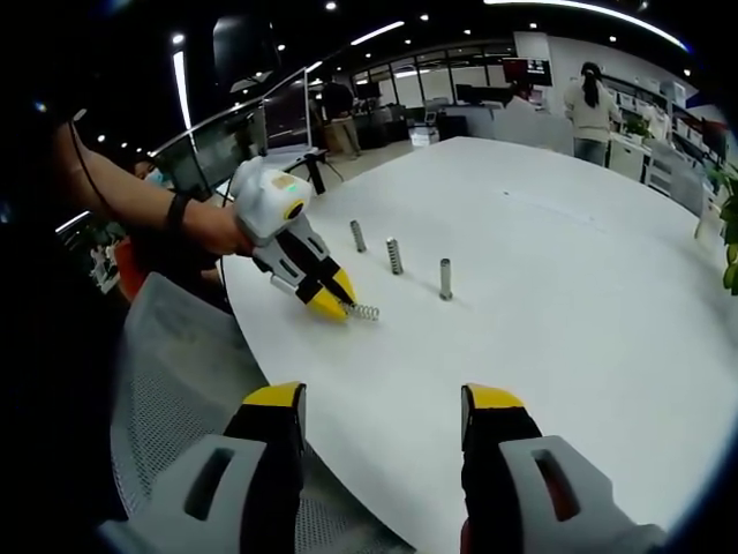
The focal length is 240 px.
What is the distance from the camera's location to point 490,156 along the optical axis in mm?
711

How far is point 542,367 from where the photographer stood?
0.199 meters

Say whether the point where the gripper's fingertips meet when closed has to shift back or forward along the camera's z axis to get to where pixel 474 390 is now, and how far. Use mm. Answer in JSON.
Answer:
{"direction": "back", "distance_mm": 34}

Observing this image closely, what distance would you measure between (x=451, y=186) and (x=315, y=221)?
0.344m

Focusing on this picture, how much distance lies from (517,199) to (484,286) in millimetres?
296

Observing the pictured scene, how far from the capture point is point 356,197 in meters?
0.612

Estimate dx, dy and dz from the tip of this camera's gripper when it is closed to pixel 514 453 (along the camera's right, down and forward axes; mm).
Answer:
(33, -15, -79)

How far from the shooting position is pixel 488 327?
25.4cm

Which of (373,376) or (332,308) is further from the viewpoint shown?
(332,308)

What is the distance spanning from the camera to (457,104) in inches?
152.05

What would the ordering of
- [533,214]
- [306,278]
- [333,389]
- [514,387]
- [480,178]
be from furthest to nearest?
[480,178] → [533,214] → [306,278] → [333,389] → [514,387]

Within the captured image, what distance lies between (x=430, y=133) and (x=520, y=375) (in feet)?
17.755

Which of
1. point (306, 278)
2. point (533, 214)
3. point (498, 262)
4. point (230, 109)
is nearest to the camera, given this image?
point (306, 278)

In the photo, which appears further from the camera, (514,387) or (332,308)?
(332,308)

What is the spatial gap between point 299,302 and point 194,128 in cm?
616.6

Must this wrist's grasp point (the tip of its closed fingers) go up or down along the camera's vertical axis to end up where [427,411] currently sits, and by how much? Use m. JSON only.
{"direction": "down", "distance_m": 0.059}

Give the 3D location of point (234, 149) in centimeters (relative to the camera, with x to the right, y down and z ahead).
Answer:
(-328.1, -303.9, 428.8)

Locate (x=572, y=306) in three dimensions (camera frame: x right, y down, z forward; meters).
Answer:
(0.247, 0.031, 0.237)

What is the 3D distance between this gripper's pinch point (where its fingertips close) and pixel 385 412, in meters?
0.106

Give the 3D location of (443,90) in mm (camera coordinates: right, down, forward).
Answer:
(1482, -4340, 4138)

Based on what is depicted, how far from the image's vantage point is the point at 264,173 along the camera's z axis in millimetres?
202

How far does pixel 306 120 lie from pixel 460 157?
1.734ft

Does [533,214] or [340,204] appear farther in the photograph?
[340,204]

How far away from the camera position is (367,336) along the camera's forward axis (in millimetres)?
283

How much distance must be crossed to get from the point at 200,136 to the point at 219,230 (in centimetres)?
609.7

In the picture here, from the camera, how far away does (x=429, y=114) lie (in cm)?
427.2

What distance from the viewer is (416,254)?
0.379m
